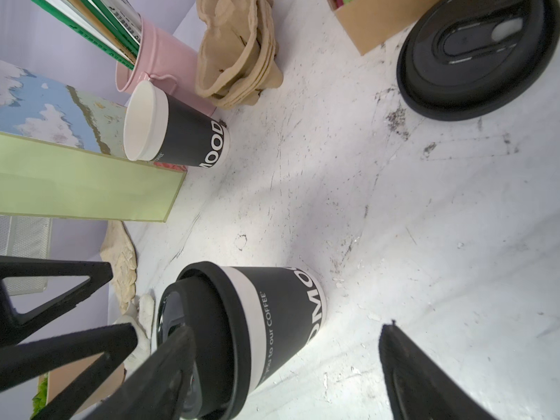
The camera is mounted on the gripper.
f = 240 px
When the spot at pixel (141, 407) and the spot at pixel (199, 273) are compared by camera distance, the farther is the spot at pixel (199, 273).
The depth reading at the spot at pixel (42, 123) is 0.30m.
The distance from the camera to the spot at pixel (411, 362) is 0.07m.
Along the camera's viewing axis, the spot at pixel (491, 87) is 0.14m out.
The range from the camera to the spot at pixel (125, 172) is 0.35m.
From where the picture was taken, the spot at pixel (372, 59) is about 0.21m away.
